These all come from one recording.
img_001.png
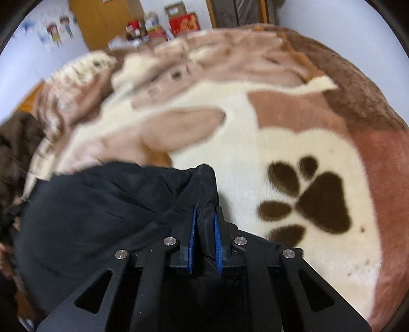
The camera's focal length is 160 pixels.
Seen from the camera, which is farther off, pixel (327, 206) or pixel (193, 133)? pixel (193, 133)
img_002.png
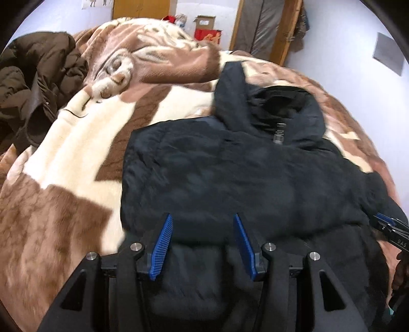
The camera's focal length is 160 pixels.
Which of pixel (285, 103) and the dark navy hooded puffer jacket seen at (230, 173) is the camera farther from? pixel (285, 103)
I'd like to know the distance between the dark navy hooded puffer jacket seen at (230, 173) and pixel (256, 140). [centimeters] 7.8
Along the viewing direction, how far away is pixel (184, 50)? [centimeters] 42.8
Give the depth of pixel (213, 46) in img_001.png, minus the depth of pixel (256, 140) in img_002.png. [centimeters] 17.6
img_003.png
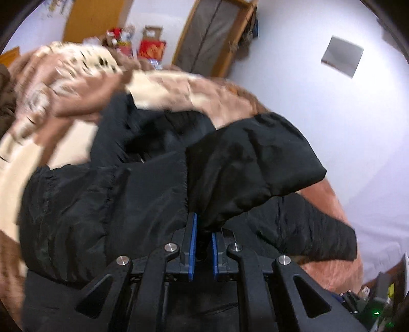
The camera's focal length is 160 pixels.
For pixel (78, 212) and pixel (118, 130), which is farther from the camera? pixel (118, 130)
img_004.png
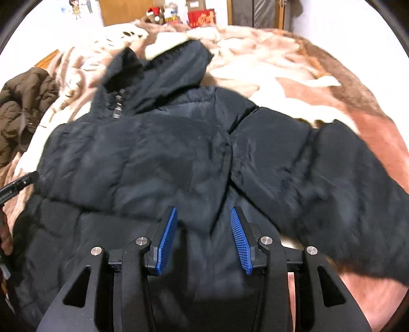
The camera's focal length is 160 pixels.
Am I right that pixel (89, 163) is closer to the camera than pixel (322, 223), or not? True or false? false
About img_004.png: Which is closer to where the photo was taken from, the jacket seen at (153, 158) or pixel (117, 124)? jacket seen at (153, 158)
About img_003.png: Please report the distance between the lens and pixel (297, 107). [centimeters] 122.4
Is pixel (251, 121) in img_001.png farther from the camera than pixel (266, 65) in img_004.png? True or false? false
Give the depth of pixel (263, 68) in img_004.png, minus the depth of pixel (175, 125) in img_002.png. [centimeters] 12.0
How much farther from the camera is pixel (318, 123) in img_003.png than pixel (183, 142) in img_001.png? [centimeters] 80.1
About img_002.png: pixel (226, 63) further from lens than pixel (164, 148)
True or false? true
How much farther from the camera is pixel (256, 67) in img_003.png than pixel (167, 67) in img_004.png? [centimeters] 147.4
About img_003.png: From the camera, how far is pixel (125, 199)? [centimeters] 13.5
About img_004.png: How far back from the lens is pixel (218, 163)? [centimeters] 16.4
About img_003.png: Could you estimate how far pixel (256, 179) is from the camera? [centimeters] 8.3
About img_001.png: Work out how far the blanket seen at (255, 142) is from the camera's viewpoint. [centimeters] 19.6
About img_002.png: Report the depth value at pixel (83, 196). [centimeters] 18.2
